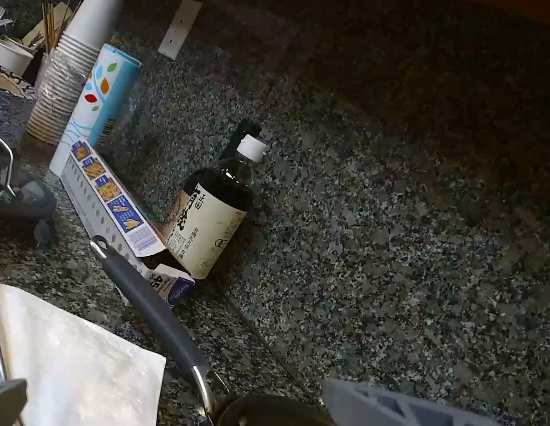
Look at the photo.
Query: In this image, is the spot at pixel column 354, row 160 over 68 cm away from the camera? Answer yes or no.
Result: No
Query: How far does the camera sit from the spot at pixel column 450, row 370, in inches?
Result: 16.4
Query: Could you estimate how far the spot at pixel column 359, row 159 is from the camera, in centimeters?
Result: 53.6
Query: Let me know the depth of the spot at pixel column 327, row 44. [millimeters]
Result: 603
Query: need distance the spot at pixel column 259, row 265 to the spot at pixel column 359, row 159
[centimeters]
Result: 17.9
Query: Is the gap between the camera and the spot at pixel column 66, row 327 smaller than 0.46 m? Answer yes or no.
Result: Yes
